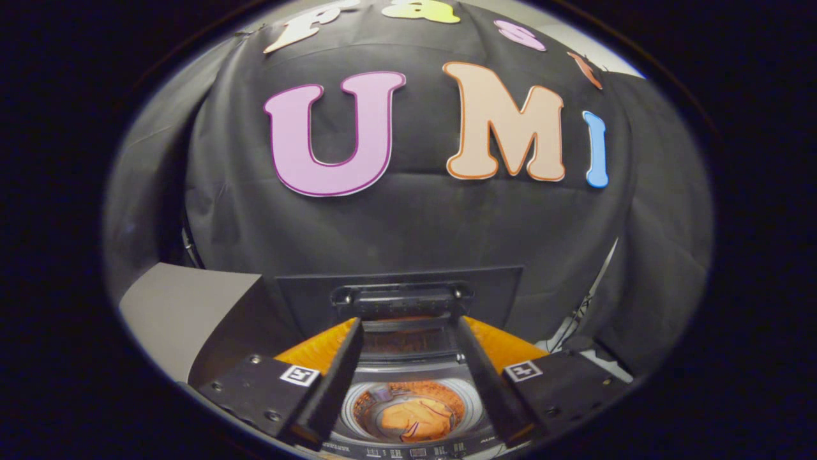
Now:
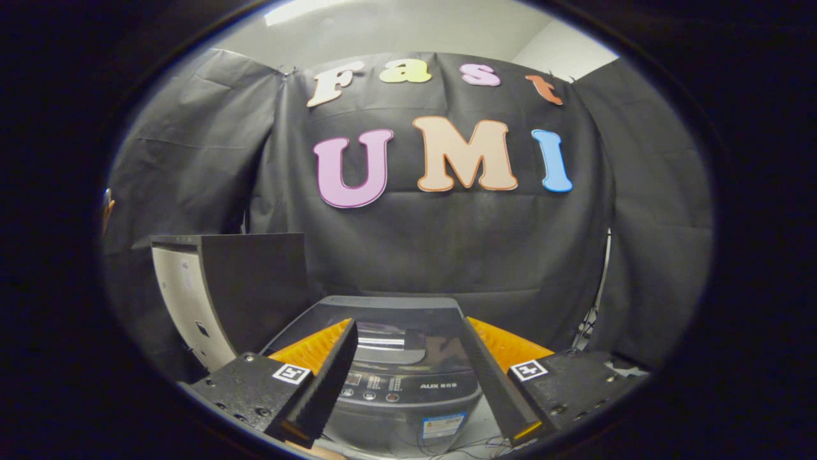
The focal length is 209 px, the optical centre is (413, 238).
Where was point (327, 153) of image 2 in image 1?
[285, 109]
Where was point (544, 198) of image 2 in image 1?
[582, 194]
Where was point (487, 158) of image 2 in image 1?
[540, 136]
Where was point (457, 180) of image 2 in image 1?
[503, 164]
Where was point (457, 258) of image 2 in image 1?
[482, 266]
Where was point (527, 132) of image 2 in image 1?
[578, 112]
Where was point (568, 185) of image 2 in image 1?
[605, 180]
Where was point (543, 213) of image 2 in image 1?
[579, 211]
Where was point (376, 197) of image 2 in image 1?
[374, 180]
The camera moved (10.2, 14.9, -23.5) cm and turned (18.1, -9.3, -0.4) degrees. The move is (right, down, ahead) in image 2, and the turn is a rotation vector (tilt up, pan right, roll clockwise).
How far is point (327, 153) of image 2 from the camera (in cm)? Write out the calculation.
Match in image 1: (285, 109)
Lens distortion: too large to triangulate
Depth by eye ≈ 63.7 cm
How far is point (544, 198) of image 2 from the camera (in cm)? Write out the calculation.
Match in image 1: (582, 194)
Lens distortion: too large to triangulate
Depth by eye ≈ 61.4 cm
